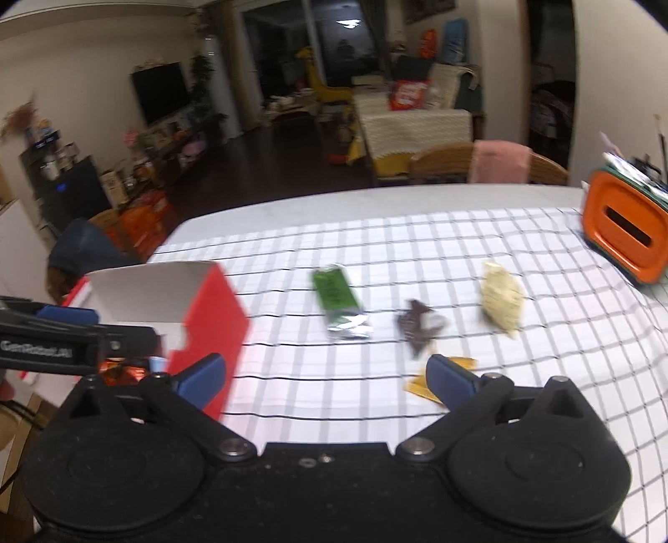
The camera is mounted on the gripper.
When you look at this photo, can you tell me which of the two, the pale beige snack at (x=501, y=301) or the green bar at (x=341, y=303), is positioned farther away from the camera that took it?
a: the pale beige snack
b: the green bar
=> b
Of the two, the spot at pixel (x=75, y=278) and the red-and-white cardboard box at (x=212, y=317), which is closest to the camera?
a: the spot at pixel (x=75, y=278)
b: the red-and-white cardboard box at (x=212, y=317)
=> b
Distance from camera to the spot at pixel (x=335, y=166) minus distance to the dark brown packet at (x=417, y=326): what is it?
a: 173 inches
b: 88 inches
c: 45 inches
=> b
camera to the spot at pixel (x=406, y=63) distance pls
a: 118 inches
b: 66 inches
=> a
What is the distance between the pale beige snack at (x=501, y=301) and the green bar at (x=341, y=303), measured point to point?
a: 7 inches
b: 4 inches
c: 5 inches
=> a
